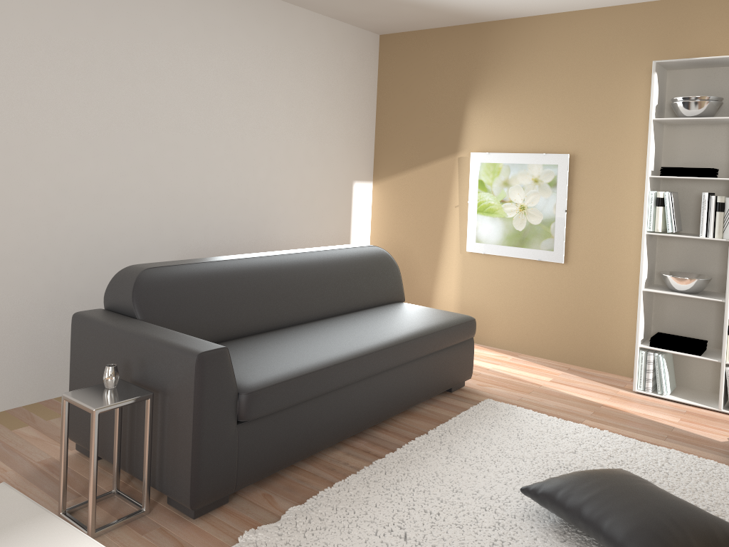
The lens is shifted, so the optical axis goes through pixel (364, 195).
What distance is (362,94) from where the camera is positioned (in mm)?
5595

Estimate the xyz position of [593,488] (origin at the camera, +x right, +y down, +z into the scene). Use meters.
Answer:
(0.85, 1.08, 2.32)

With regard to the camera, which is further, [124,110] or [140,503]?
[124,110]

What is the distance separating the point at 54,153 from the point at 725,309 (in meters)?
3.99

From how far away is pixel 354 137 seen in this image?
554 centimetres

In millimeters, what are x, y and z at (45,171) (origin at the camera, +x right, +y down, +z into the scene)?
(-1742, -135, 3417)

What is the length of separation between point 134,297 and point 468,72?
3.37 metres

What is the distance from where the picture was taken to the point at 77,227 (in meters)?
3.58

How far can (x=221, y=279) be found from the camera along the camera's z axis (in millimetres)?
3233

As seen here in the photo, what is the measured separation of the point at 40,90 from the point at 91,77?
0.30 m

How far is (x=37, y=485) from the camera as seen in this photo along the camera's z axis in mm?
2570

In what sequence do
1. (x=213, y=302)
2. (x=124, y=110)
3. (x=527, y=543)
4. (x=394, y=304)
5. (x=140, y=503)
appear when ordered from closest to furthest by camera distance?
1. (x=527, y=543)
2. (x=140, y=503)
3. (x=213, y=302)
4. (x=124, y=110)
5. (x=394, y=304)

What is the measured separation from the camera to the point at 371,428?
10.9 ft

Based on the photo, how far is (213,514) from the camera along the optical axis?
241 cm

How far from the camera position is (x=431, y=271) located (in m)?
5.40

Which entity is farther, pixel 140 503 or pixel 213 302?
pixel 213 302

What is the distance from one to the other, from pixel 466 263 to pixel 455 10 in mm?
2027

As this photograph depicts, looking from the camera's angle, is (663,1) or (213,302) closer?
(213,302)

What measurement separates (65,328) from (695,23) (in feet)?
14.3

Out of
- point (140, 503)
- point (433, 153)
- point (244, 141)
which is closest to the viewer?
point (140, 503)

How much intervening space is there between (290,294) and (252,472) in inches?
45.1

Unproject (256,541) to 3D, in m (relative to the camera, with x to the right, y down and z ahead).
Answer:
(-0.38, 1.22, 2.22)

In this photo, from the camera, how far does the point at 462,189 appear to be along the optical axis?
522 centimetres
